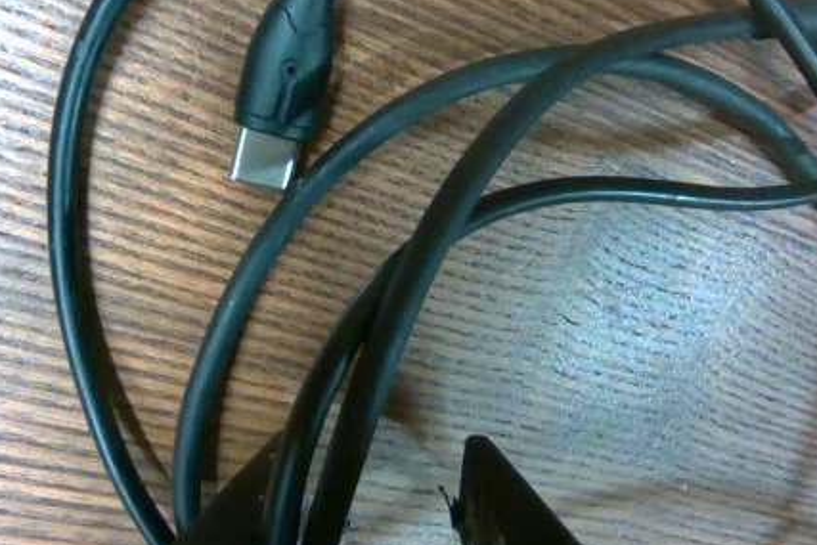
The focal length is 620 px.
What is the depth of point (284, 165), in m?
0.083
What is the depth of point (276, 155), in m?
0.082
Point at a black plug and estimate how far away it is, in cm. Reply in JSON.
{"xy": [287, 60], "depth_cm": 7.5}
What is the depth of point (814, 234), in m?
0.116
